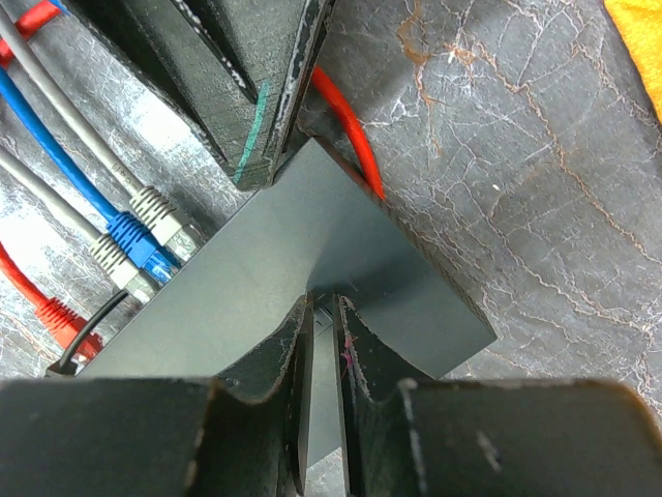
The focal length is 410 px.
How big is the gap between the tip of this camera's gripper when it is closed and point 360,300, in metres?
0.014

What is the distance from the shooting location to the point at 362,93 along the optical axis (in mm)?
158

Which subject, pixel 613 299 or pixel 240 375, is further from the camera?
pixel 613 299

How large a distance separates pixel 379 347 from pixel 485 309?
104mm

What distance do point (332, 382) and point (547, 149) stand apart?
12.5cm

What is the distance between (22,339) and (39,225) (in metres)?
0.071

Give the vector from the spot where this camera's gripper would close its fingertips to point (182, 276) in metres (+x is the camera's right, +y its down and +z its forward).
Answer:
(-0.055, -0.010, 0.007)

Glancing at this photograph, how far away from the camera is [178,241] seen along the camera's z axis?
162 millimetres

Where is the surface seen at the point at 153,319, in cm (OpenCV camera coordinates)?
(-7.1, 2.8, 16.4)

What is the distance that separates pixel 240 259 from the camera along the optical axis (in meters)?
0.151

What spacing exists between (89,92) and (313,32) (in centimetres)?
12.3

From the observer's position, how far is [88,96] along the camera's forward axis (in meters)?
0.170

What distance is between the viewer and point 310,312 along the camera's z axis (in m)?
0.133

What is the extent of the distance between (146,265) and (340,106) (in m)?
0.102

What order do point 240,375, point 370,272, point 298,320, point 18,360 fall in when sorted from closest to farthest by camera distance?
point 240,375 → point 298,320 → point 370,272 → point 18,360

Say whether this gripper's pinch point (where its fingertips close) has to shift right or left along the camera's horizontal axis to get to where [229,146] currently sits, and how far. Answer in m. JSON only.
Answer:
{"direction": "left", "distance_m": 0.029}

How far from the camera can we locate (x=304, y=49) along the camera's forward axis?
9.7 centimetres

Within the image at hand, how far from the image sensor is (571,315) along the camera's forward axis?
17.8 centimetres

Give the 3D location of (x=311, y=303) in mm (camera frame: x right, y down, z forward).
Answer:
(-6, 19, 142)

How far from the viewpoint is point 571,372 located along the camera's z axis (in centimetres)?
18.7

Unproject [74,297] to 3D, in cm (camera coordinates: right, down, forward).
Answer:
(-13.0, 2.5, 20.4)

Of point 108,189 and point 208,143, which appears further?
point 108,189

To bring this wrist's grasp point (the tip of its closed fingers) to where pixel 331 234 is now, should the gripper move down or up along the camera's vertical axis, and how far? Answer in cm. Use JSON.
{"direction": "up", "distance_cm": 2.6}

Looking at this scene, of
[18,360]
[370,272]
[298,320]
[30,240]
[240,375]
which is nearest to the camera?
[240,375]

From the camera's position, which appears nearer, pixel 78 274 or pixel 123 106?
pixel 123 106

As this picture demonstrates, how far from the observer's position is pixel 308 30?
0.093 m

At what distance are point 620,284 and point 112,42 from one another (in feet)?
0.664
